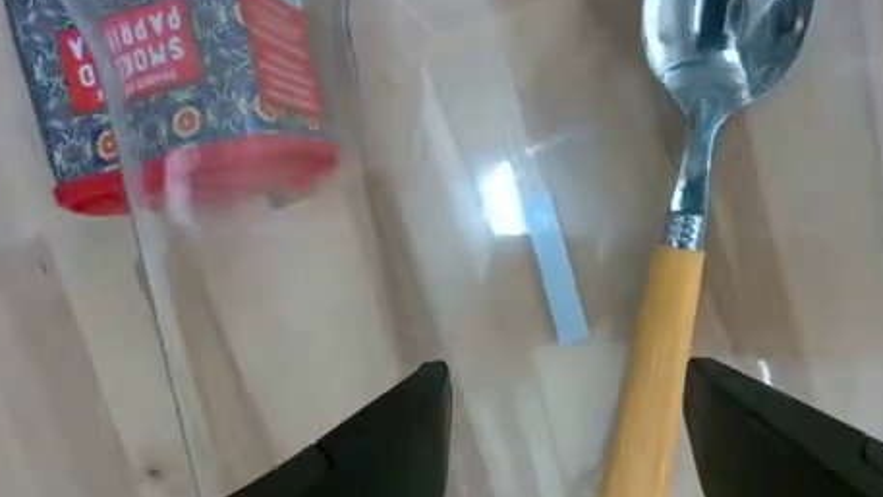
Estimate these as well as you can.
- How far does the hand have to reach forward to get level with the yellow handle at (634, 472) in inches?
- Still 2.2 inches.
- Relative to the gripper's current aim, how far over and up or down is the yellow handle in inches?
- Translate 0.9 inches to the right and 2.2 inches down.
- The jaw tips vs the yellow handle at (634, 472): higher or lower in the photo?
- In the photo, the jaw tips appear higher than the yellow handle at (634, 472).
